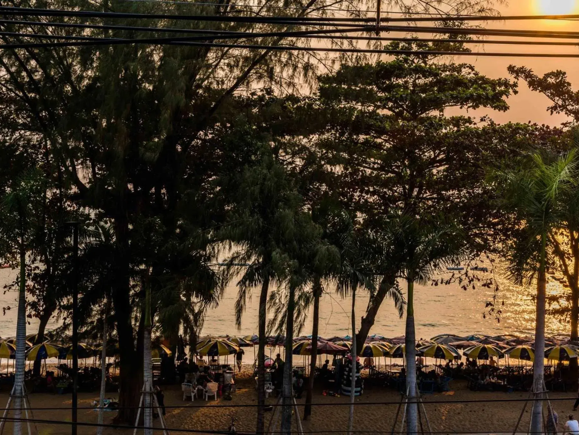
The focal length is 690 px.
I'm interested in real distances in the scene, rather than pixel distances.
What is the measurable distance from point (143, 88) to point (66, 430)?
11.1 metres

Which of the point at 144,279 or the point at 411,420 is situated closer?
the point at 411,420

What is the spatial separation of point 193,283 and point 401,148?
30.1 ft

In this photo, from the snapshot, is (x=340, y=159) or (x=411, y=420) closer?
(x=411, y=420)

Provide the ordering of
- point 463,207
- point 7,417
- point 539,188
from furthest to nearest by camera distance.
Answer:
point 463,207
point 7,417
point 539,188

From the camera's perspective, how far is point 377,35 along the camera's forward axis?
8564mm

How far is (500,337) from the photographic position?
3430cm

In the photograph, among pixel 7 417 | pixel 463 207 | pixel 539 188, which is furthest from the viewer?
pixel 463 207

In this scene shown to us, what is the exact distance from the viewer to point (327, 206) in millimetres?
20815

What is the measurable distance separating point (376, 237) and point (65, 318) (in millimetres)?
12183

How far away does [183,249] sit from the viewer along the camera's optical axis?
2032 centimetres

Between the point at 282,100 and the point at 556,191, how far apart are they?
963cm

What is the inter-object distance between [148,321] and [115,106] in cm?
642

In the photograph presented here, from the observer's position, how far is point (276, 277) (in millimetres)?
18475

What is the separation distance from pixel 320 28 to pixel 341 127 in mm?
5498

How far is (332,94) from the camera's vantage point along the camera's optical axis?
76.7 ft

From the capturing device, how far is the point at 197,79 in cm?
2287

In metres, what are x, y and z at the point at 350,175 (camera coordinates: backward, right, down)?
(-24.72, 2.21, -1.51)

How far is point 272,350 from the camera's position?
42080mm

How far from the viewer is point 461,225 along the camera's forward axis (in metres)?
23.3

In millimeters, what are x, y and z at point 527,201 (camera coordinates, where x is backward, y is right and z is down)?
(-17235, 5983, -400)

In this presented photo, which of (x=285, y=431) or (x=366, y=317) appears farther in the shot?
(x=366, y=317)

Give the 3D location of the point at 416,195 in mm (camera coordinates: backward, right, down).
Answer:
(-25019, 4624, -788)
